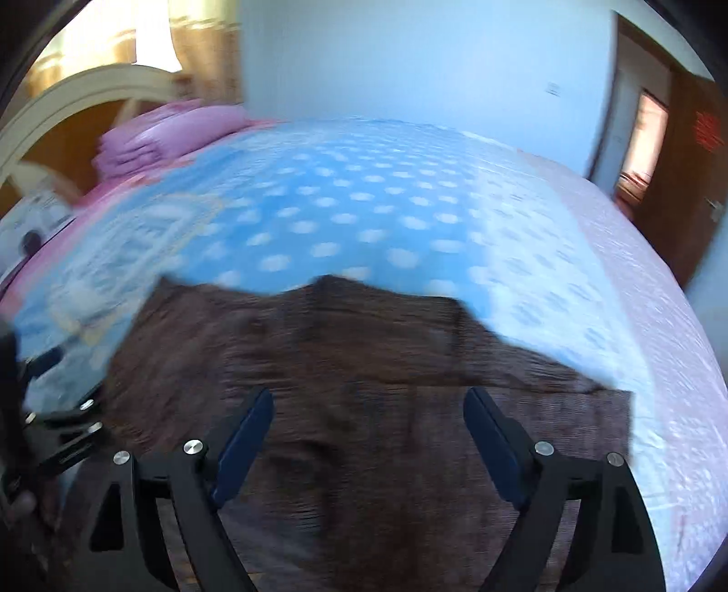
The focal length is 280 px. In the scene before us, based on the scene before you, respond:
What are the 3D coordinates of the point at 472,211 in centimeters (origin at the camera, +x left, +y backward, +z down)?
(-15.8, -38.1, -15.3)

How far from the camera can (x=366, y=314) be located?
0.747ft

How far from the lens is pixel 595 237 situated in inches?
15.43

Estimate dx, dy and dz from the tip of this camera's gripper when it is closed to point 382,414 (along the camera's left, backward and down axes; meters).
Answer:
(-0.008, -0.040, 0.028)

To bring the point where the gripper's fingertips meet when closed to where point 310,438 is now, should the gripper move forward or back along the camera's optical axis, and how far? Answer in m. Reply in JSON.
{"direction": "forward", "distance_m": 0.029}

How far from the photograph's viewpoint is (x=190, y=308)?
0.23m

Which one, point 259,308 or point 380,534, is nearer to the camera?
point 380,534

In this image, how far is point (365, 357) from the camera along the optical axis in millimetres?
201

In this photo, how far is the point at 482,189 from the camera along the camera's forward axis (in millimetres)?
454

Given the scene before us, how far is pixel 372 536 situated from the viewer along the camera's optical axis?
117 millimetres

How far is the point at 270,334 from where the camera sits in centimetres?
21.0

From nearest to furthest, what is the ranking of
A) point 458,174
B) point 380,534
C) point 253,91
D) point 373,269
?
point 380,534 < point 373,269 < point 458,174 < point 253,91

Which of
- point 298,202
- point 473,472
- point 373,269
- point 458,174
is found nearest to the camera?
point 473,472

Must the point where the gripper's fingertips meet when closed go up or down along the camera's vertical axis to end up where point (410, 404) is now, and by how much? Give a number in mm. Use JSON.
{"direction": "down", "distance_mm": 23}

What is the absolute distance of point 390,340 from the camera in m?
0.21

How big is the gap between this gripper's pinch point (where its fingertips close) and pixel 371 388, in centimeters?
5.6

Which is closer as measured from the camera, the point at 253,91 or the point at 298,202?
the point at 298,202

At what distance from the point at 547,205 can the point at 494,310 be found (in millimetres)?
395

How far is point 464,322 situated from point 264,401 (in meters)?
0.17

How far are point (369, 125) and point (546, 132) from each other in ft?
4.73

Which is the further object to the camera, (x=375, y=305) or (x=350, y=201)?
(x=350, y=201)

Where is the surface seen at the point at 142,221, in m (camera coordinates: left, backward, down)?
(0.397, -0.354, -0.161)

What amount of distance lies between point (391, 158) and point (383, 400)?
0.54 metres

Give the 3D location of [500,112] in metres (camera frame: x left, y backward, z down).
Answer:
(-0.901, -1.372, -1.354)

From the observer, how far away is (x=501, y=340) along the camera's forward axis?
0.22 meters

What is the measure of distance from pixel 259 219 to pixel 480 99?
1.88 m

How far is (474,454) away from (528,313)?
156 millimetres
